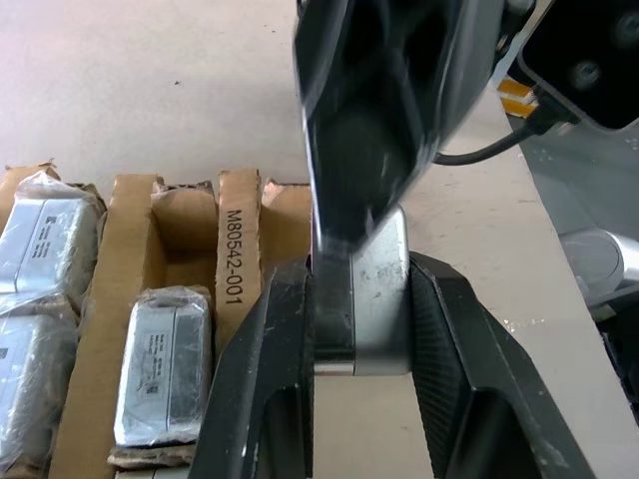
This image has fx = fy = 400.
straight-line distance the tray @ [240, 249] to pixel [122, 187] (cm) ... 5.9
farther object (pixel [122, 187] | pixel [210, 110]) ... pixel [210, 110]
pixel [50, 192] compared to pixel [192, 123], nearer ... pixel [50, 192]
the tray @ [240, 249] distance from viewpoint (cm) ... 15.7
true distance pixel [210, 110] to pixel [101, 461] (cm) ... 20.2
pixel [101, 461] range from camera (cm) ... 11.2
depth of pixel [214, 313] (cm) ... 14.2
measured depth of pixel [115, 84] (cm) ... 25.1
